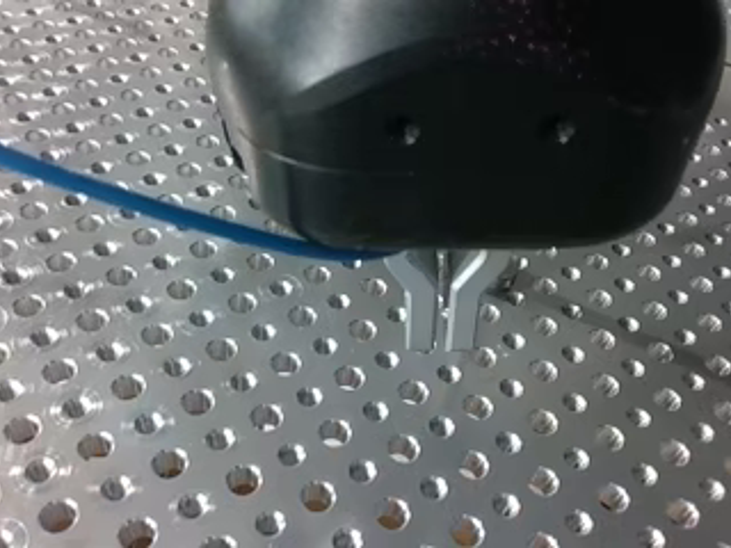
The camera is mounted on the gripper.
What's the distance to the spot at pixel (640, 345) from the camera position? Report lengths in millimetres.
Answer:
234
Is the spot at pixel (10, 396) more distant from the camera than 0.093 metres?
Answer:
yes
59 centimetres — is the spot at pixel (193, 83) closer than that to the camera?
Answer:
yes
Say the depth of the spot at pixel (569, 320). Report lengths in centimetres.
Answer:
23.8
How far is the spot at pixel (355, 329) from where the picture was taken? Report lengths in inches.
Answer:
9.0
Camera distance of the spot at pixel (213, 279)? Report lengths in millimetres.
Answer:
233
